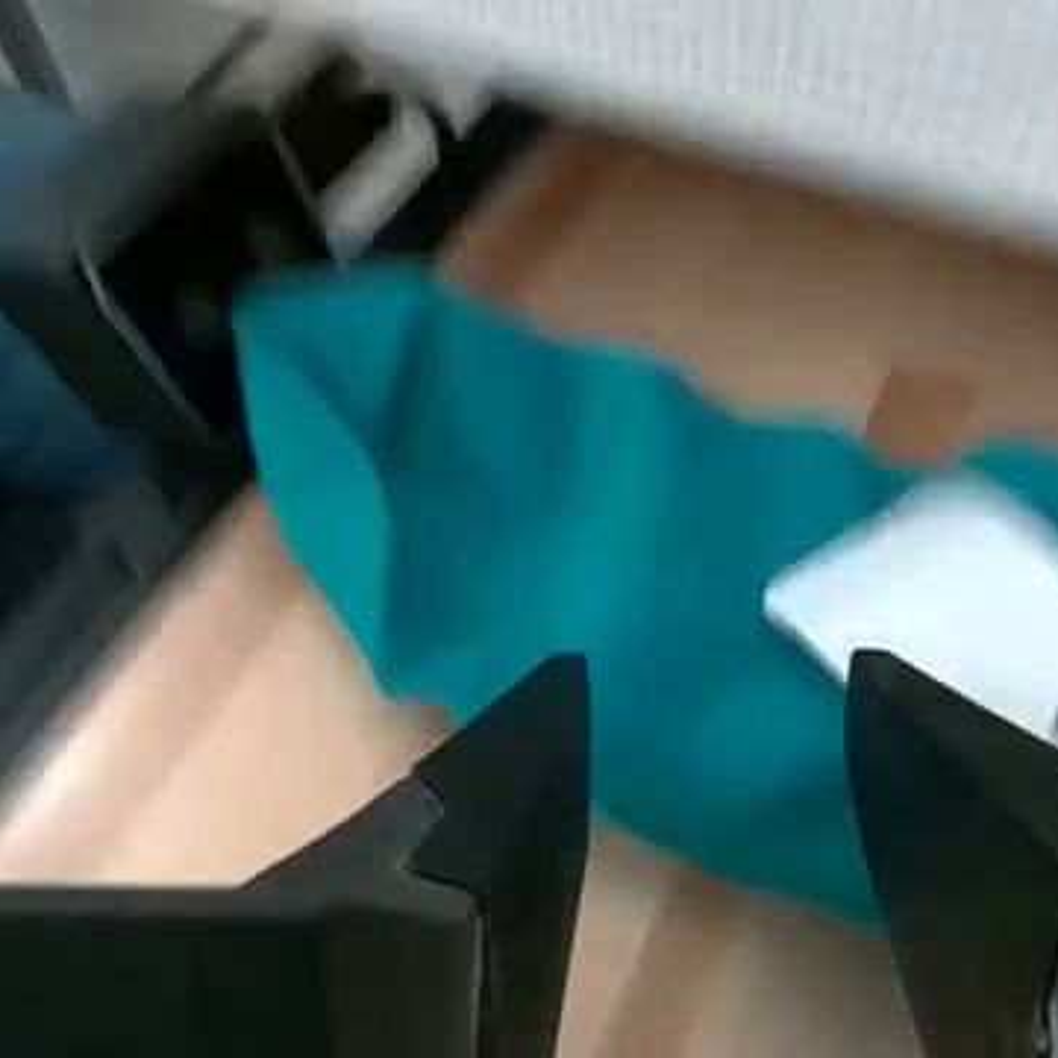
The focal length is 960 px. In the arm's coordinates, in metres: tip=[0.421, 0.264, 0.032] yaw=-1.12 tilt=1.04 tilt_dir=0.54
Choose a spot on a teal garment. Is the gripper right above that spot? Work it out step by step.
Teal garment: at (551, 559)
Spot straight below the gripper: (719, 736)
Offset right in the image ≈ -0.023 m
Offset up in the image ≈ 0.030 m
Image right, in the arm's axes = (cos(yaw), sin(yaw)) = (cos(-1.12), sin(-1.12)) = (0.436, -0.900)
Image up, in the arm's axes = (-sin(yaw), cos(yaw)) = (0.900, 0.436)
Move = offset right · image right + offset up · image up = -0.023 · (0.436, -0.900) + 0.030 · (0.900, 0.436) = (0.017, 0.034) m
New position = tip + move = (0.421, 0.264) + (0.017, 0.034) = (0.438, 0.298) m
Distance to move = √(0.017² + 0.034²) = 0.038 m
Lined up (within 0.02 m)? 0.038 ≥ 0.02, so no
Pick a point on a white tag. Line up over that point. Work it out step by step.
White tag: at (991, 624)
Spot straight below the gripper: (719, 736)
Offset right in the image ≈ 0.035 m
Offset up in the image ≈ 0.013 m
Image right, in the arm's axes = (cos(yaw), sin(yaw)) = (cos(-1.12), sin(-1.12)) = (0.436, -0.900)
Image up, in the arm's axes = (-sin(yaw), cos(yaw)) = (0.900, 0.436)
Move = offset right · image right + offset up · image up = 0.035 · (0.436, -0.900) + 0.013 · (0.900, 0.436) = (0.027, -0.026) m
New position = tip + move = (0.421, 0.264) + (0.027, -0.026) = (0.448, 0.238) m
Distance to move = √(0.027² + (-0.026)²) = 0.037 m
Lined up already (within 0.02 m)? 0.037 ≥ 0.02, so no
